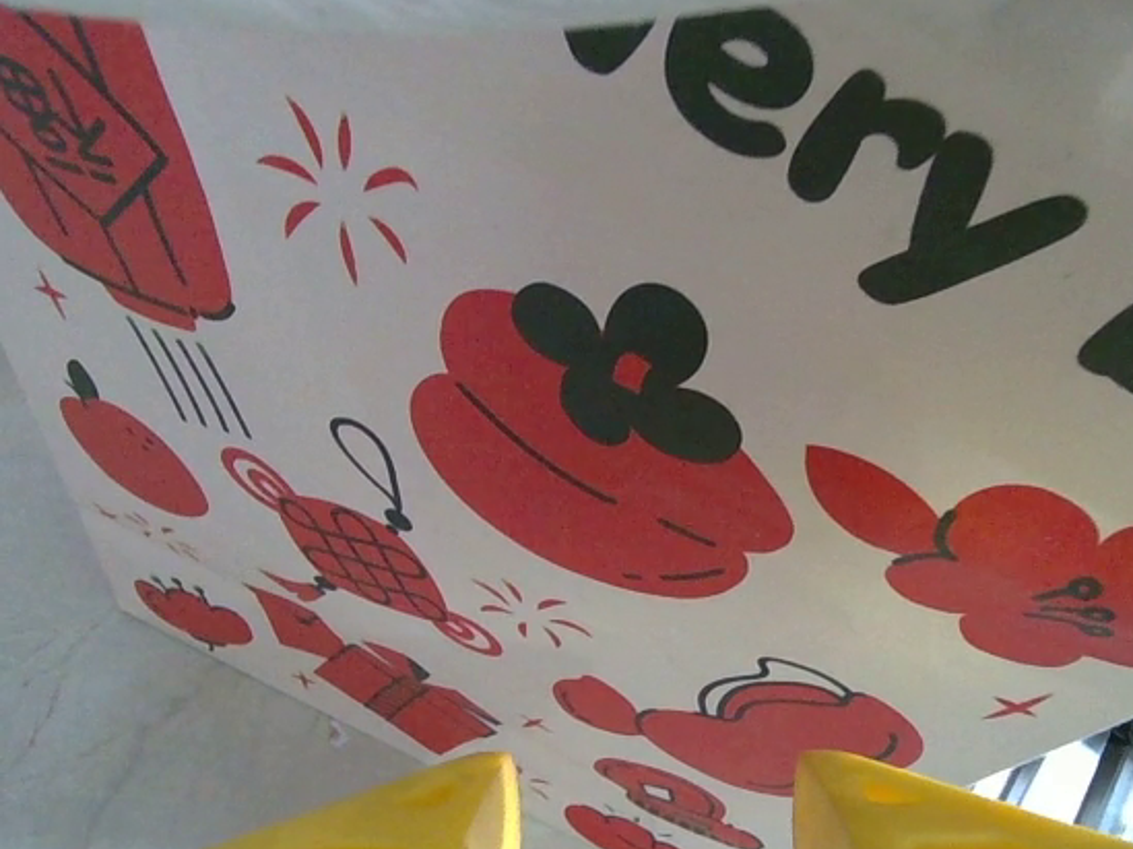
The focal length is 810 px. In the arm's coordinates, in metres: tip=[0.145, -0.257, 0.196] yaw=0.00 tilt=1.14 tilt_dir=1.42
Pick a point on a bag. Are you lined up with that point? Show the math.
Bag: pixel (620, 447)
Spot straight below the gripper: below the picture
Error right in the picture ~ -0.008 m
Error up in the picture ~ 0.044 m
Picture right, in the arm's axes = (cos(yaw), sin(yaw)) = (cos(0.00), sin(0.00)) = (1.000, 0.000)
Picture up, in the arm's axes = (-sin(yaw), cos(yaw)) = (0.000, 1.000)
Move = error right * picture right + error up * picture up = -0.008 * (1.000, 0.000) + 0.044 * (0.000, 1.000) = (-0.008, 0.044) m
Target = tip + move = (0.145, -0.257) + (-0.008, 0.044) = (0.137, -0.213) m
Distance to move = sqrt((-0.008)**2 + 0.044**2) = 0.045 m
Lined up (within 0.02 m)? 0.045 >= 0.02, so no
